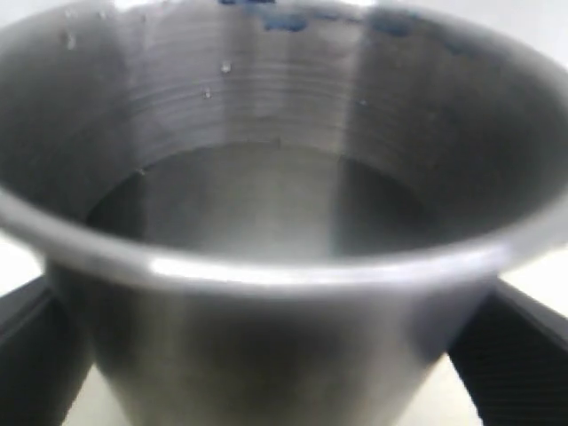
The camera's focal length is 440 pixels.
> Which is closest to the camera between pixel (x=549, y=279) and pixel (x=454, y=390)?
pixel (x=454, y=390)
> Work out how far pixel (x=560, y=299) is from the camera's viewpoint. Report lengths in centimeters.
19.7 cm
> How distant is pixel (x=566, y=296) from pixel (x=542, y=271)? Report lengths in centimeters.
1.6 cm
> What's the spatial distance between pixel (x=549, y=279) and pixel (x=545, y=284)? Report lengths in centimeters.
0.5 cm
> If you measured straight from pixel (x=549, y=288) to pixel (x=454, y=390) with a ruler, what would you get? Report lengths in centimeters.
7.7 cm
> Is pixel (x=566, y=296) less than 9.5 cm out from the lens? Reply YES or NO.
NO
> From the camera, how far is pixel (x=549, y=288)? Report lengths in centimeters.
20.2 cm
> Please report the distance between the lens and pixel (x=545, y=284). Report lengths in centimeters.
20.4 cm
